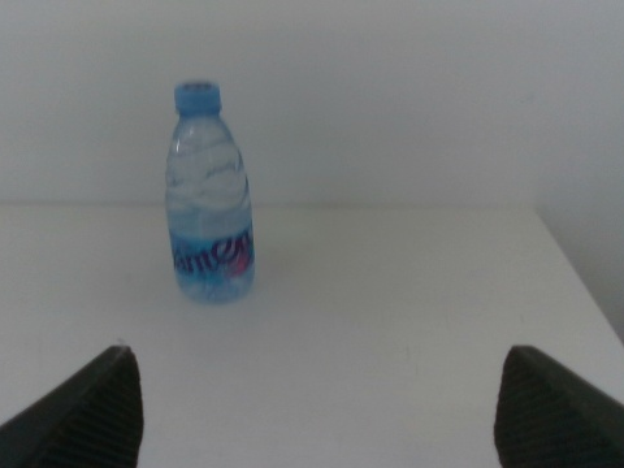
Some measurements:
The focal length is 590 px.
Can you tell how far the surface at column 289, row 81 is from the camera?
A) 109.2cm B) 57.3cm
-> B
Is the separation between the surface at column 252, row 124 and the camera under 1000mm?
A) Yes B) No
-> A
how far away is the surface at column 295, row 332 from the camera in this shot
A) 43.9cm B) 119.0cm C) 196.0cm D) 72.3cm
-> A
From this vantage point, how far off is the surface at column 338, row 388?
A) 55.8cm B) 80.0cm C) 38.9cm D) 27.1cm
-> C
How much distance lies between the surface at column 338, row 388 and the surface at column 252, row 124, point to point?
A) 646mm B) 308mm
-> B
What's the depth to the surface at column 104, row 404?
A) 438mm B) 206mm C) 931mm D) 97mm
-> D
